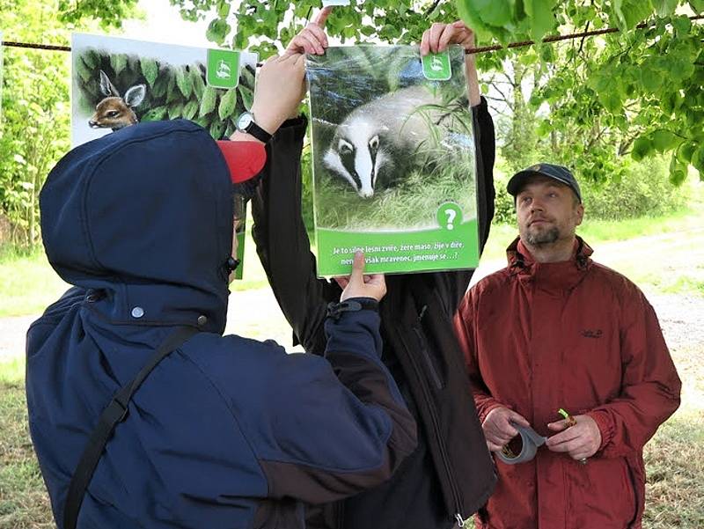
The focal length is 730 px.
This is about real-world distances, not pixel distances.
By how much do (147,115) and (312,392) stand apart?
95cm

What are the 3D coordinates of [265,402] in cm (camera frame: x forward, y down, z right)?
(109, 21, -13)

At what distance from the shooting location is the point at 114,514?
3.69 ft

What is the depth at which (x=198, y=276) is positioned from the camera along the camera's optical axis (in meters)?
1.18

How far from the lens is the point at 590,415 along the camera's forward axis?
2465mm

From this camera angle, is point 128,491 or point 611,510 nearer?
point 128,491

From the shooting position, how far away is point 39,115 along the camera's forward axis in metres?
8.96

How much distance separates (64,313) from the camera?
1325 millimetres

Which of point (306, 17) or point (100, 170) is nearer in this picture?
point (100, 170)

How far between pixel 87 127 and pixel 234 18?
2642 mm

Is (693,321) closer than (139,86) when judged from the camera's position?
No

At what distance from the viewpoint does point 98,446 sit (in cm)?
111

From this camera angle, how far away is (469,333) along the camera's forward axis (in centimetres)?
279

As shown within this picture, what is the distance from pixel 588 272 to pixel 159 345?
6.55 ft

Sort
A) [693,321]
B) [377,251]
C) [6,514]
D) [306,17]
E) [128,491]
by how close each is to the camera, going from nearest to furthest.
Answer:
1. [128,491]
2. [377,251]
3. [306,17]
4. [6,514]
5. [693,321]

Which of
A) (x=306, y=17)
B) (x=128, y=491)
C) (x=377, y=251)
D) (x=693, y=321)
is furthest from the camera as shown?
(x=693, y=321)

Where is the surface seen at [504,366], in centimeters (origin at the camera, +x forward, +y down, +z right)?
(267, 38, 56)

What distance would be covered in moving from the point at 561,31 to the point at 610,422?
5.30 metres

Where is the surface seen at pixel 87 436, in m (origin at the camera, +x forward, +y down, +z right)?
(1.13, 0.27, -0.41)

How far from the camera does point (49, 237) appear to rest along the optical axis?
1.17 m

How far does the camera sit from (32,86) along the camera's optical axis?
895cm

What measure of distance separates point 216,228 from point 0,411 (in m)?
6.73

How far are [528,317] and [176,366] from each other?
1853 millimetres
